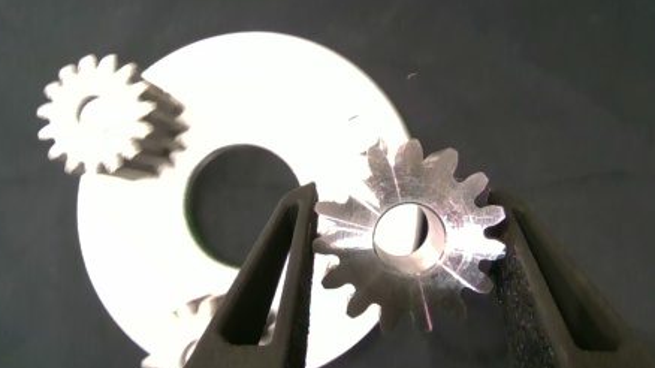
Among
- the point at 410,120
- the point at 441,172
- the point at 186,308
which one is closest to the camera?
the point at 441,172

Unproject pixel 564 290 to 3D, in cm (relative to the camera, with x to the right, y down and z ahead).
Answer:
(4.5, 2.0, 8.7)

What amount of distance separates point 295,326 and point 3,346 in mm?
192

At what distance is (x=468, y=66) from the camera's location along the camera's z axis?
0.19m

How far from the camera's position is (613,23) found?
18.6 centimetres

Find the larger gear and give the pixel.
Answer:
(409,235)

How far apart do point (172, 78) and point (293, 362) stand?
0.15 metres

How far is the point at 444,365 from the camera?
183mm

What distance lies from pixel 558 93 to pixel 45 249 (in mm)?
222

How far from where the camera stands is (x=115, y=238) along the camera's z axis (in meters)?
0.20

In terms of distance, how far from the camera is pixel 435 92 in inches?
7.63

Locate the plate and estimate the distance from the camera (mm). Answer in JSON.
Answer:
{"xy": [308, 90], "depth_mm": 193}

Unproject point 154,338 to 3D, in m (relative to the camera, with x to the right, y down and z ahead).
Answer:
(-0.068, 0.062, 0.194)

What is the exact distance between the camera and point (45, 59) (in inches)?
8.73

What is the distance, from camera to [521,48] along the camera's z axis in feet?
0.62

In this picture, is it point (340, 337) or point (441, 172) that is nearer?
point (441, 172)

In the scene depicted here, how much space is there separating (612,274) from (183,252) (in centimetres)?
16.8

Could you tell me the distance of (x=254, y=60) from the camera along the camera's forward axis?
197mm

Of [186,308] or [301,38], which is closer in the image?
[186,308]
